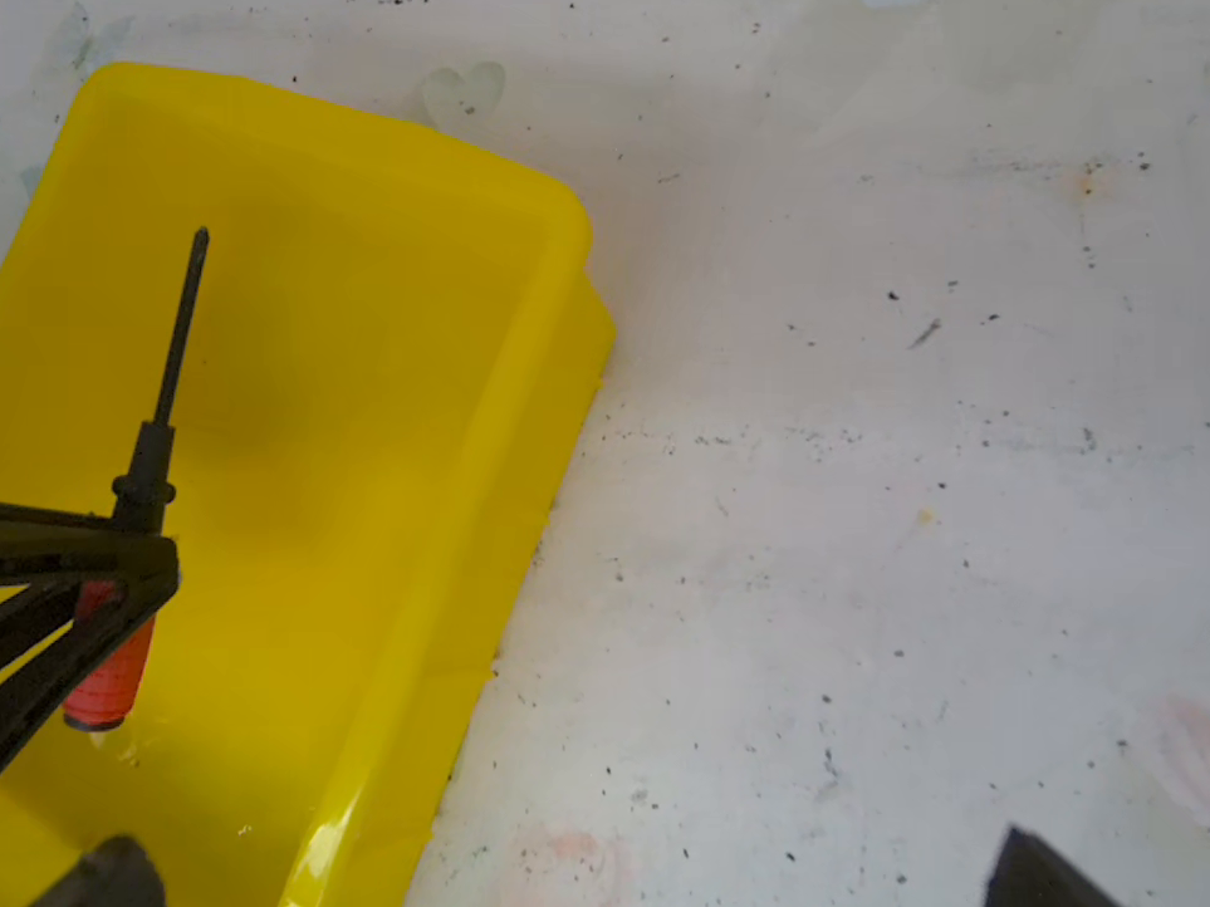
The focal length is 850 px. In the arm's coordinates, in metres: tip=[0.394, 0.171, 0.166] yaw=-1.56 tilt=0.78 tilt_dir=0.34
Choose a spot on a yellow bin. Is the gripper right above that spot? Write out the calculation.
Yellow bin: pixel (402, 338)
Where the gripper would land: (731, 730)
Offset right in the image: about -0.103 m
Offset up in the image: about 0.116 m
Image right, in the arm's axes = (cos(yaw), sin(yaw)) = (cos(-1.56), sin(-1.56)) = (0.011, -1.000)
Image up, in the arm's axes = (-sin(yaw), cos(yaw)) = (1.000, 0.011)
Move = offset right * image right + offset up * image up = -0.103 * (0.011, -1.000) + 0.116 * (1.000, 0.011) = (0.115, 0.104) m
Target = tip + move = (0.394, 0.171) + (0.115, 0.104) = (0.509, 0.275) m
Distance to move = sqrt(0.115^2 + 0.104^2) = 0.155 m
Lined up (within 0.02 m)? 0.155 >= 0.02, so no
